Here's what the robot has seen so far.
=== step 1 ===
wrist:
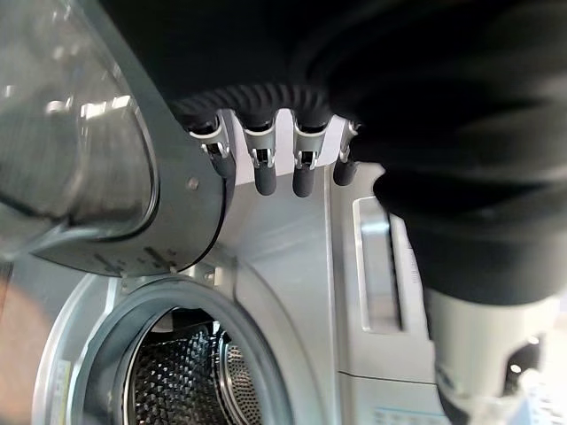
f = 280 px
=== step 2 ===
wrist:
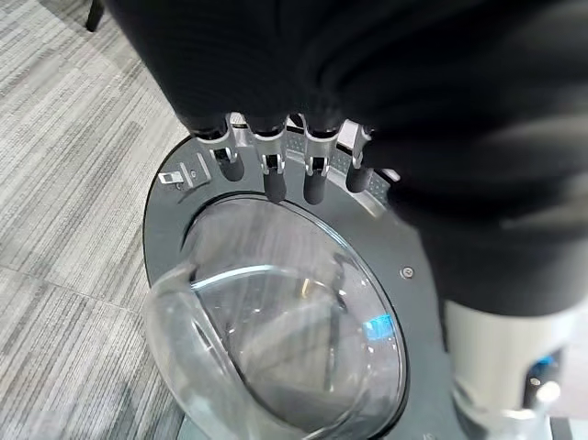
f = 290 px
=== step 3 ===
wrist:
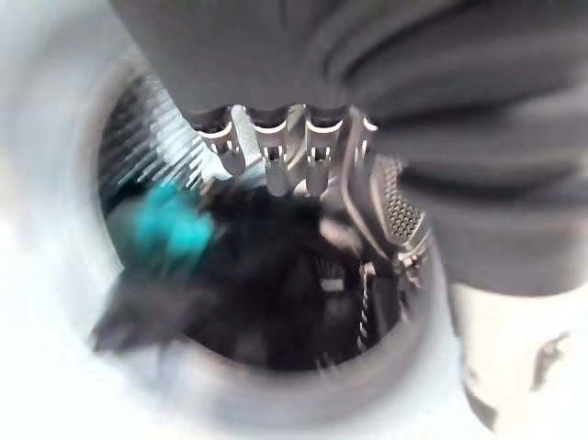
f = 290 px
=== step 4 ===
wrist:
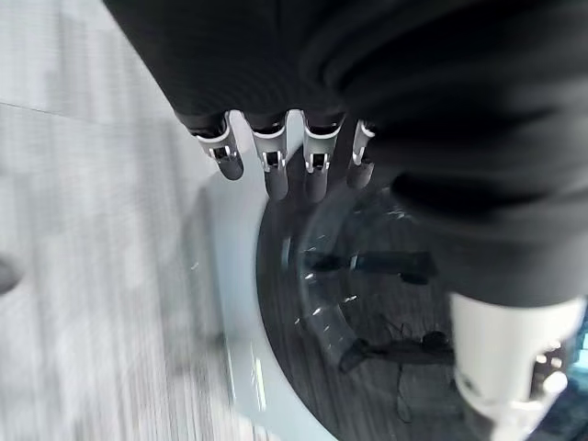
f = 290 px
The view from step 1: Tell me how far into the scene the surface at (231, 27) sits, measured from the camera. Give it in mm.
57
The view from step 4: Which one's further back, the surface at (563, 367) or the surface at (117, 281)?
surface at (117, 281)
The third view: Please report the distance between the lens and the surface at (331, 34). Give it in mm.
62
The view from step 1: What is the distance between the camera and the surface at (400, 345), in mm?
240
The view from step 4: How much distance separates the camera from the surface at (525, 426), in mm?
158
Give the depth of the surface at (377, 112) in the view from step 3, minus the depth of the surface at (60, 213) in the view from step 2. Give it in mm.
-432
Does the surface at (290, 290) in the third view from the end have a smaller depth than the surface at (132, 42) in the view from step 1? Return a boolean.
false
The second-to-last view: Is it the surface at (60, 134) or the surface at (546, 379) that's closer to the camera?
surface at (546, 379)
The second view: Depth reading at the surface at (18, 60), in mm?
490
